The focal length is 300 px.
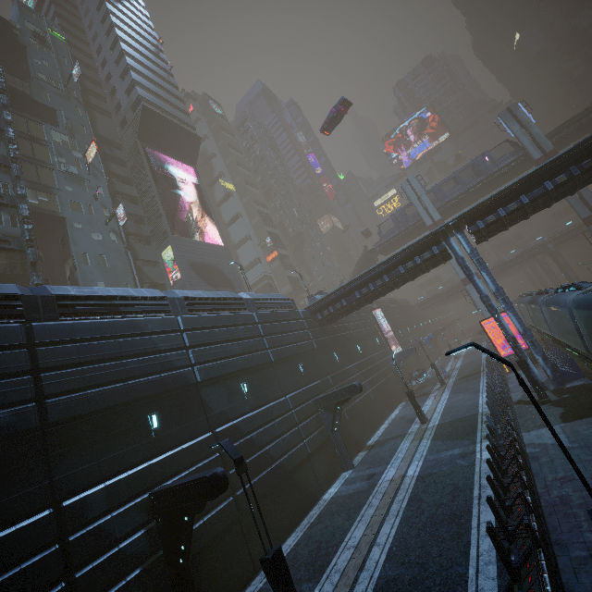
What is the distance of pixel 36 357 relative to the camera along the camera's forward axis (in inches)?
399

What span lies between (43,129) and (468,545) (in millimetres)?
44537

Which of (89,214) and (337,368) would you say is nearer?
(337,368)

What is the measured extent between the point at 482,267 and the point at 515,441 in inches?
456

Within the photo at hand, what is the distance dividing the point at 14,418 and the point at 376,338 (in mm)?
34074

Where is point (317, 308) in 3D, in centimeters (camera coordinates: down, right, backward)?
(111, 193, -2622)

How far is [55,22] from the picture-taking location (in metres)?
42.9

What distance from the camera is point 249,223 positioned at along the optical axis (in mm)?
68188

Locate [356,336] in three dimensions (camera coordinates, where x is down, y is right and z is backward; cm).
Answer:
(440, 663, -3238)

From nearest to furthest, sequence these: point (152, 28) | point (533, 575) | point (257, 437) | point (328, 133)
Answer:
point (533, 575) → point (257, 437) → point (328, 133) → point (152, 28)

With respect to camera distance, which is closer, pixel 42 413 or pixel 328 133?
pixel 42 413

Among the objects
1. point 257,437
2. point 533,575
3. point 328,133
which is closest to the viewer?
point 533,575

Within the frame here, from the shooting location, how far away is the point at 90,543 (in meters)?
8.91

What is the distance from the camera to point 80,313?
12.4 meters

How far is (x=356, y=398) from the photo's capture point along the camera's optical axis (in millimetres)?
25672

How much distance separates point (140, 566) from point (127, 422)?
4.55 m

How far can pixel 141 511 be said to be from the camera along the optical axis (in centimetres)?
1026

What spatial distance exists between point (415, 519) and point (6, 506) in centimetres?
1321

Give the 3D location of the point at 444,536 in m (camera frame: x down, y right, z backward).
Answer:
(7.89, 4.86, -9.69)

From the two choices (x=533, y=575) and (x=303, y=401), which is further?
(x=303, y=401)

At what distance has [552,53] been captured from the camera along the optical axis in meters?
70.4

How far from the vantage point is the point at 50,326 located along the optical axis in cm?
1087

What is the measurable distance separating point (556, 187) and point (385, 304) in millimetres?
32973
